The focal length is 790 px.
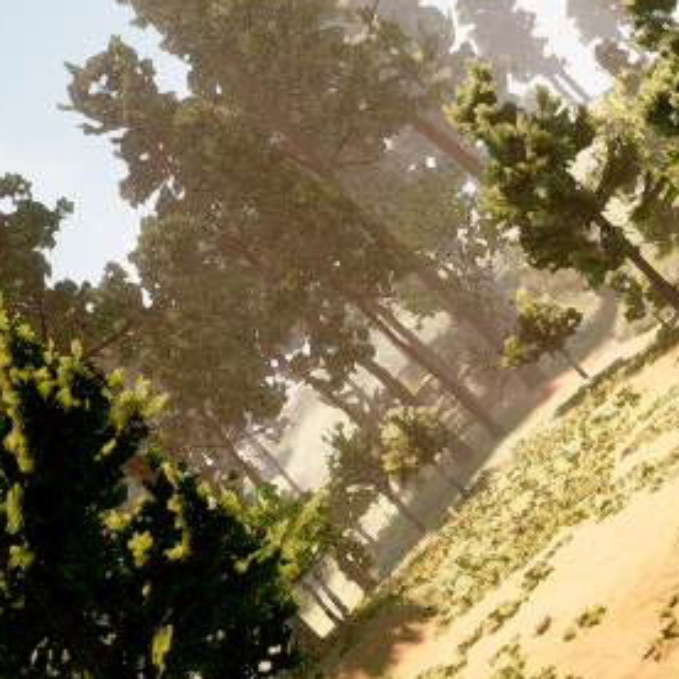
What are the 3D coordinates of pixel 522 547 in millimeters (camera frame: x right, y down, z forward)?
(4610, 5301, 20062)

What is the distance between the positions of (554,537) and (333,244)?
30.8 m

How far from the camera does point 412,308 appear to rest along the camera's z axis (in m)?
58.6

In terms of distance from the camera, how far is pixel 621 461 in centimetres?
2005

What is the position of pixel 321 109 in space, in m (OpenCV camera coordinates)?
(-1.44, -16.19, 56.32)

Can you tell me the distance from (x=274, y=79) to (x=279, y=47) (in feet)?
7.21

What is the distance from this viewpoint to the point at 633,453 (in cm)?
1971

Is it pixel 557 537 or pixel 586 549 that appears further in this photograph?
pixel 557 537

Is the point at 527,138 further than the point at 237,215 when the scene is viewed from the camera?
No

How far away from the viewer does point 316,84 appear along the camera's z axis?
5466 cm

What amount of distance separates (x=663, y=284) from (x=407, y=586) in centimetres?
1297

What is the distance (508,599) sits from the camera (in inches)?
668

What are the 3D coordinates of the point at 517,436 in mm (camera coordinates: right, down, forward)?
(9041, 5028, 40674)

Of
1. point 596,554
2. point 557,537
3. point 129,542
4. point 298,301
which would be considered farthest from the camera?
point 298,301

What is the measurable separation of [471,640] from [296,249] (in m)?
36.5

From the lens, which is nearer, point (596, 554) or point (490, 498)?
point (596, 554)

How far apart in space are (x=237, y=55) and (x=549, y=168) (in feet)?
127

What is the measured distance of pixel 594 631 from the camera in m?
11.8

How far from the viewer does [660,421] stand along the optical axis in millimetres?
20494

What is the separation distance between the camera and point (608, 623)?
11.6 meters

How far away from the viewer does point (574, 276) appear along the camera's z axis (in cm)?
7342

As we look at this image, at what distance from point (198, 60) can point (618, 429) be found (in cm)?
4417

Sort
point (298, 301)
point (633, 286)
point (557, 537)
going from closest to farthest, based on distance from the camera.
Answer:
point (557, 537)
point (633, 286)
point (298, 301)
